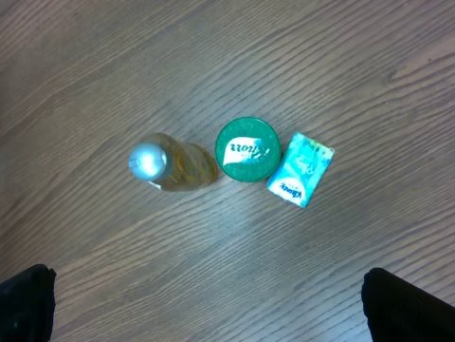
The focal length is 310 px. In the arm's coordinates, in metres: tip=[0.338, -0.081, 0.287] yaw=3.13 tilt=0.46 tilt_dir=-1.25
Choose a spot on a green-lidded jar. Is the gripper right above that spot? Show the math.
Green-lidded jar: at (247, 146)
Where the gripper would land: (254, 199)
Offset right in the picture ~ -0.003 m
Offset up in the picture ~ 0.059 m
Picture right, in the arm's axes = (cos(yaw), sin(yaw)) = (cos(3.13), sin(3.13)) = (-1.000, 0.012)
Picture up, in the arm's axes = (-sin(yaw), cos(yaw)) = (-0.012, -1.000)
Move = offset right * picture right + offset up * picture up = -0.003 * (-1.000, 0.012) + 0.059 * (-0.012, -1.000) = (0.002, -0.059) m
New position = tip + move = (0.338, -0.081) + (0.002, -0.059) = (0.340, -0.140) m
Length of the move = sqrt(0.002**2 + (-0.059)**2) = 0.059 m
Lined up (within 0.02 m)? 0.059 >= 0.02, so no
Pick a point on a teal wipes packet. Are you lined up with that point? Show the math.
Teal wipes packet: at (293, 181)
Where the gripper would land: (254, 199)
Offset right in the picture ~ 0.046 m
Offset up in the picture ~ 0.024 m
Picture right, in the arm's axes = (cos(yaw), sin(yaw)) = (cos(3.13), sin(3.13)) = (-1.000, 0.012)
Picture up, in the arm's axes = (-sin(yaw), cos(yaw)) = (-0.012, -1.000)
Move = offset right * picture right + offset up * picture up = 0.046 * (-1.000, 0.012) + 0.024 * (-0.012, -1.000) = (-0.046, -0.023) m
New position = tip + move = (0.338, -0.081) + (-0.046, -0.023) = (0.292, -0.104) m
Length of the move = sqrt((-0.046)**2 + (-0.023)**2) = 0.051 m
Lined up (within 0.02 m)? 0.051 >= 0.02, so no
